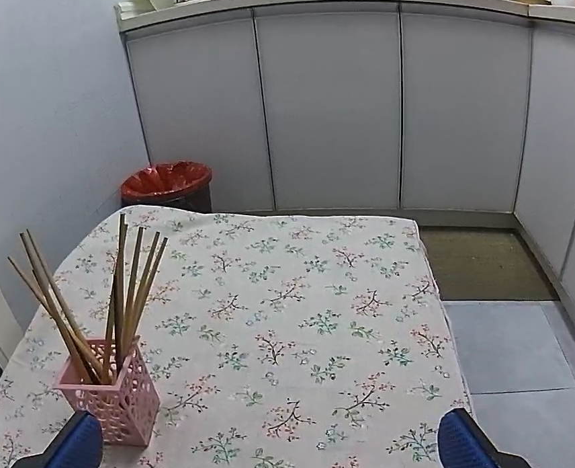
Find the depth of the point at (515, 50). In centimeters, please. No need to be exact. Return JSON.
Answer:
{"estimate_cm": 99}
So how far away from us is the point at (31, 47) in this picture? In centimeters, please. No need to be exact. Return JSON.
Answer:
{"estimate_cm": 71}
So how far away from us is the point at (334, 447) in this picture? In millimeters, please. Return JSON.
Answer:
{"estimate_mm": 367}
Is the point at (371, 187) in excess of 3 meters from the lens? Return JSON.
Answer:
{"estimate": false}
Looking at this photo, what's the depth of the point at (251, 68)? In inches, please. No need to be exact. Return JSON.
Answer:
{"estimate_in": 44}
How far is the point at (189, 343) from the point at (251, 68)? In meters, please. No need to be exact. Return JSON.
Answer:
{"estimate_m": 0.87}
